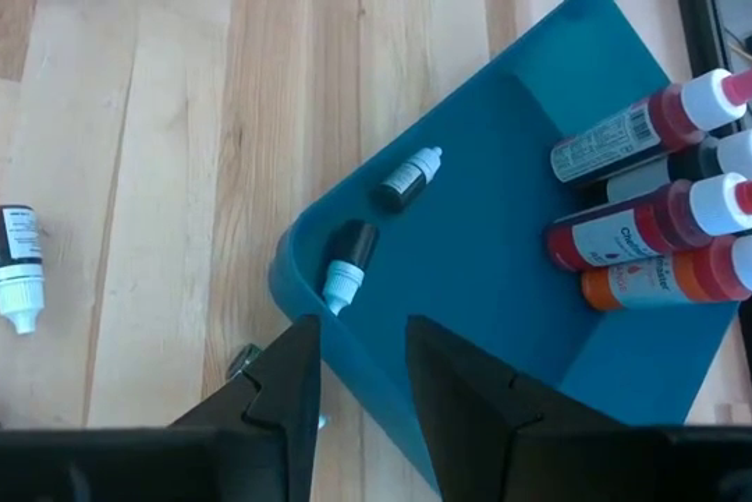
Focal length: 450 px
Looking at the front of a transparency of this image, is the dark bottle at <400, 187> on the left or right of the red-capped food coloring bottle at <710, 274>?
Left.
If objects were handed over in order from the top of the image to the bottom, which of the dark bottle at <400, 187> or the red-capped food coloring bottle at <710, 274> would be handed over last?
The red-capped food coloring bottle.
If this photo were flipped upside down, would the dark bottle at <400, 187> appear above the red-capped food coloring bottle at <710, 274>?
No.
